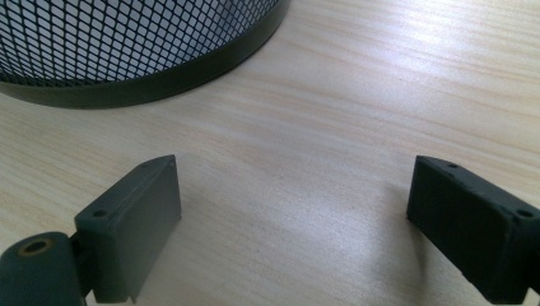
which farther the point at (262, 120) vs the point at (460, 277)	The point at (262, 120).
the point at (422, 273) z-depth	113mm.
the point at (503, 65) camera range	167mm.
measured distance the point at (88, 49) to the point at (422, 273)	197mm.
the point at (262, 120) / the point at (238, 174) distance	34mm.
